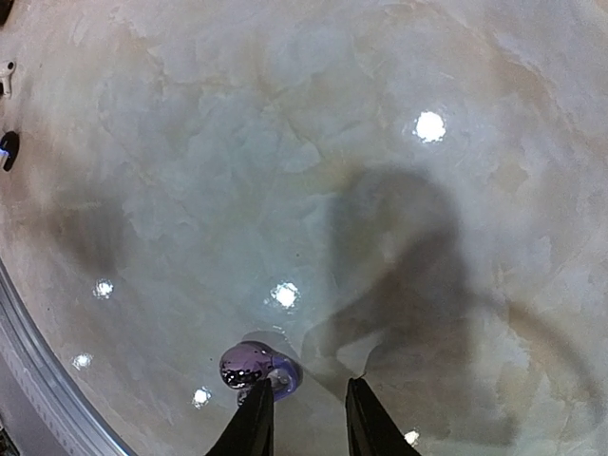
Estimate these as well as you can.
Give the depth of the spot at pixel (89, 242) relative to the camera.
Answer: 138 mm.
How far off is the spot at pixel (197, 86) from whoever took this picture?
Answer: 107 mm.
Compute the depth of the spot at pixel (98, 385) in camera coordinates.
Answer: 157 mm.
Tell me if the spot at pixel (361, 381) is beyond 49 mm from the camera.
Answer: Yes.
